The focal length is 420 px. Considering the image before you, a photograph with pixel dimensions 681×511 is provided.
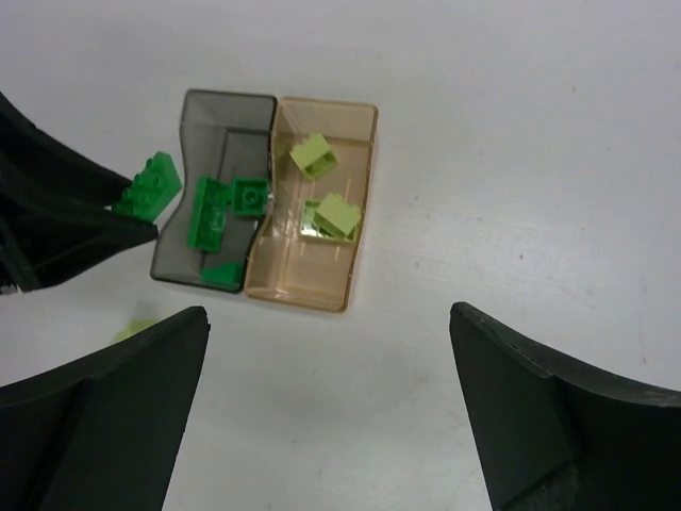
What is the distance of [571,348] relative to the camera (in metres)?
0.343

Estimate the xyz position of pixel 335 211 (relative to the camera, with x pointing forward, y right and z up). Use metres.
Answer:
(0.327, -0.005, 0.037)

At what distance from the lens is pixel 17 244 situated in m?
0.223

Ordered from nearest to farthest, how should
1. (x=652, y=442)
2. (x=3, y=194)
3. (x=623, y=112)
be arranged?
(x=652, y=442), (x=3, y=194), (x=623, y=112)

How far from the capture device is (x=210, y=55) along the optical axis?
0.417 metres

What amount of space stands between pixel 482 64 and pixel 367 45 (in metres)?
0.107

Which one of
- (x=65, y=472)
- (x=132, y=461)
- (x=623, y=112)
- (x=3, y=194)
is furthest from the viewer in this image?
(x=623, y=112)

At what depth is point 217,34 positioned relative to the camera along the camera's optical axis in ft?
1.373

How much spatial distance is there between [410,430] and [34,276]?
0.971 feet

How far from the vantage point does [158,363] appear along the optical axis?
110mm

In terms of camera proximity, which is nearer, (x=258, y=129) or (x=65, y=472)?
(x=65, y=472)

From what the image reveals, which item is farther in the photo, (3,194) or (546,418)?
(3,194)

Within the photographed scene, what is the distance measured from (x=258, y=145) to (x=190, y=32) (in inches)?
5.68

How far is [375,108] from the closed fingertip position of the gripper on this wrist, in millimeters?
217

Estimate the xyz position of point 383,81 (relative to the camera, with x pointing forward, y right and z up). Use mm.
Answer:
(388, 38, 164)

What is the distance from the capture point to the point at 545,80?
14.44 inches

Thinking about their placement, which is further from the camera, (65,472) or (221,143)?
(221,143)

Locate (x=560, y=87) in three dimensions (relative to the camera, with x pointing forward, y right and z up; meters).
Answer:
(0.364, 0.190, 0.149)

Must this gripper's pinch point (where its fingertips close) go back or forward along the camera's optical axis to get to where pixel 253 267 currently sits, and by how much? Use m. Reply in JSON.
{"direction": "forward", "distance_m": 0.180}

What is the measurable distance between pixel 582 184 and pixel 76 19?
533mm

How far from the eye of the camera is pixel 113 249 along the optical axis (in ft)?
0.930

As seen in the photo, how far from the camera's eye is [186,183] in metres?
0.361

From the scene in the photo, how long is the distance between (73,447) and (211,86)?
40.3 cm

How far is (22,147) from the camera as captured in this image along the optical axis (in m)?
0.239

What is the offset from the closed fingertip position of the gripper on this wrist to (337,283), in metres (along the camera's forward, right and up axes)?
(0.227, 0.001, -0.003)

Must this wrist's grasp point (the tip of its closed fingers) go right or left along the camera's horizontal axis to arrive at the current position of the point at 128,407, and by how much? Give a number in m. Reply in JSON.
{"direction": "left", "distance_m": 0.043}

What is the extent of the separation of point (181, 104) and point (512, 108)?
0.315 m
